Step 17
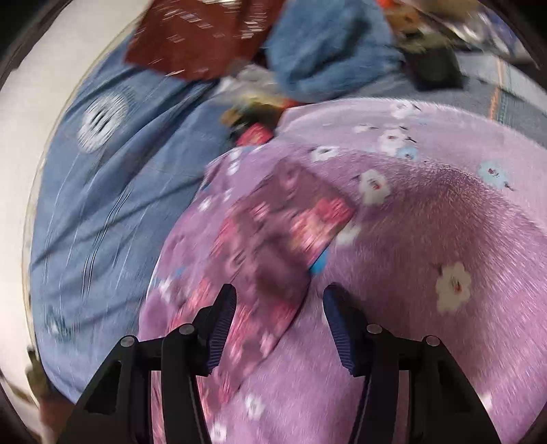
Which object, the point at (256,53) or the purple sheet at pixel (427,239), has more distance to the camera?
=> point at (256,53)
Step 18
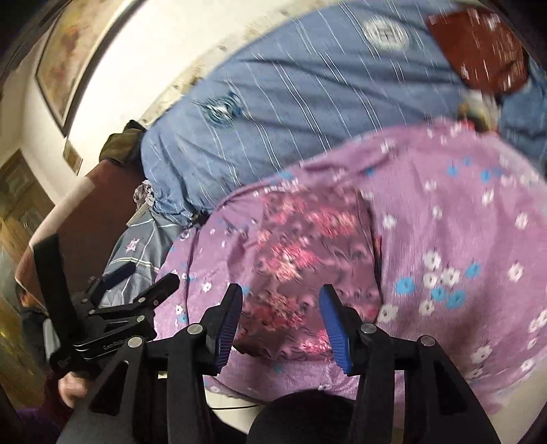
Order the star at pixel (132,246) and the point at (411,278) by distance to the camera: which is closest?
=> point at (411,278)
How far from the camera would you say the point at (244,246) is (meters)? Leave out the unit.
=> 0.448
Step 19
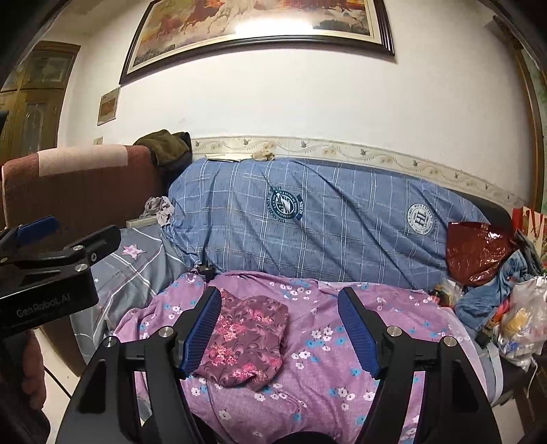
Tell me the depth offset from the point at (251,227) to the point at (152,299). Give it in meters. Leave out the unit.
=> -0.238
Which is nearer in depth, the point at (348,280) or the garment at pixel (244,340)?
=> garment at pixel (244,340)
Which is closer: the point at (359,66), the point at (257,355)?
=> point at (257,355)
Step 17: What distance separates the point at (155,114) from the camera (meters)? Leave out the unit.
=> 0.302
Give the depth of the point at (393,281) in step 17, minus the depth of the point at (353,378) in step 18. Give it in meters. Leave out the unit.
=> -0.097
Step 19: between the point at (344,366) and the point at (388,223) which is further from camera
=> point at (388,223)
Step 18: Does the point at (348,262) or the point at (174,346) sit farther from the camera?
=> point at (348,262)
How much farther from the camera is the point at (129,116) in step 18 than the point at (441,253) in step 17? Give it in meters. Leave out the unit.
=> 0.759
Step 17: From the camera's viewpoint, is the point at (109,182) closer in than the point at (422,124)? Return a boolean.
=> false
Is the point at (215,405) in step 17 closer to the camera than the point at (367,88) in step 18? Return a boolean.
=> true
